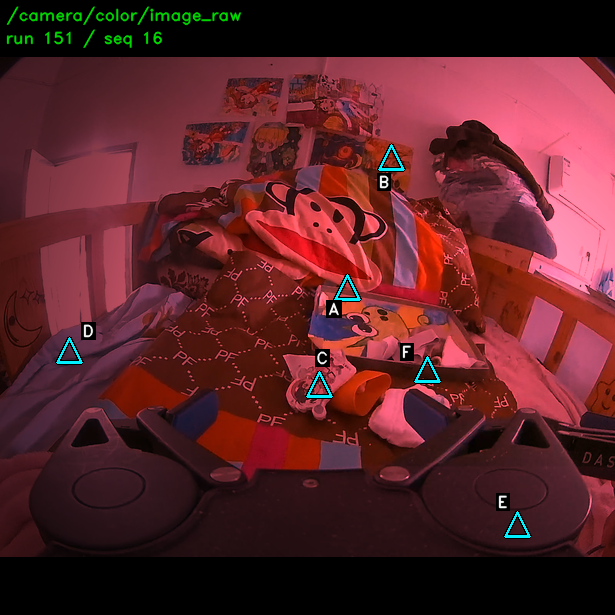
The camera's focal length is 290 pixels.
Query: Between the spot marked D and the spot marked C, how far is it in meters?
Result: about 0.419 metres
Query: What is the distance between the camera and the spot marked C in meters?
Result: about 0.385 metres
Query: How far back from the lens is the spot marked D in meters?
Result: about 0.353 metres
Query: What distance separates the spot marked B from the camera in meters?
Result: about 1.332 metres
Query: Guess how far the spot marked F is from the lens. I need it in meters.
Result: about 0.479 metres
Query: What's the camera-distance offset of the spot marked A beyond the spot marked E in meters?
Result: about 0.660 metres
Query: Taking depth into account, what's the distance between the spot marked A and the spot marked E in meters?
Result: about 0.673 metres
